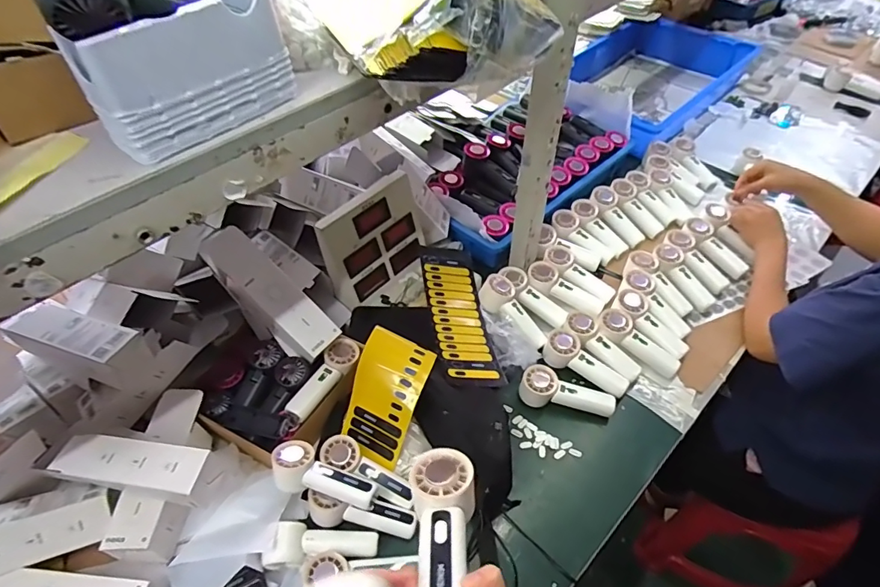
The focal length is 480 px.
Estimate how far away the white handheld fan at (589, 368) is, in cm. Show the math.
Opposite edges: (544, 343), (629, 382)
Actual size ≈ 16.2 cm
Size in pixels = sqrt((629 - 544)^2 + (382 - 343)^2) = 94 px
Depth = focal length * actual size / size in pixels = 480 * 16.2 / 94 = 82.7 cm
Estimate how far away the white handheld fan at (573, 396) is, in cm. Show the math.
Opposite edges: (521, 380), (614, 411)
Actual size ≈ 16.5 cm
Size in pixels = sqrt((614 - 521)^2 + (411 - 380)^2) = 98 px
Depth = focal length * actual size / size in pixels = 480 * 16.5 / 98 = 80.8 cm
